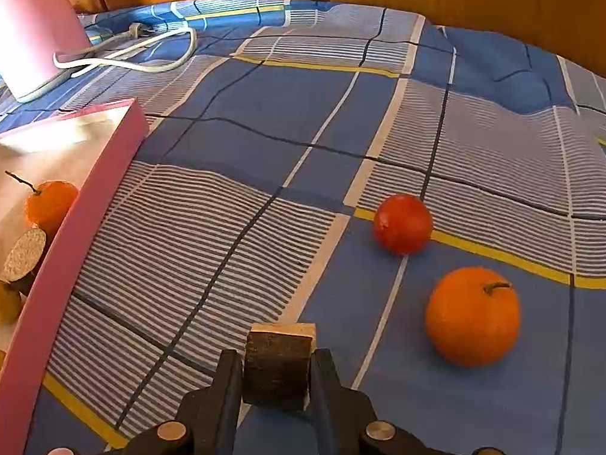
### Would the pink kettle mostly fit inside a crop of the image's left half?
yes

### Cropping steadily from the left border, which object starts losing pixels first: the pink kettle or the orange located at (474, 307)?
the pink kettle

### If I tell someone to run a cable straight from the camera to one object, which needs less cable, the pink kettle or the small red fruit located at (403, 220)?
the small red fruit

### If the camera may only move in a straight line, which of the small red fruit located at (403, 220) or the pink kettle is the shorter trip to bump?
the small red fruit

### Trimming the image upward from its lower edge, which of the small red fruit located at (403, 220) or the orange located at (474, 307) is the first to be trimmed off?
the orange

